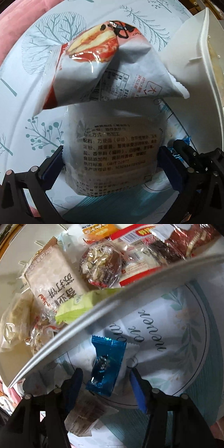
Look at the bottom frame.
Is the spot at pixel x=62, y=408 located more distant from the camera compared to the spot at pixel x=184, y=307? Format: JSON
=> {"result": false}
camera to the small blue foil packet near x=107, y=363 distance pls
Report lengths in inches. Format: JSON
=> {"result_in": 4.5}
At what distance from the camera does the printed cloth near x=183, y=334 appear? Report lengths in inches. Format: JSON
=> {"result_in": 4.1}
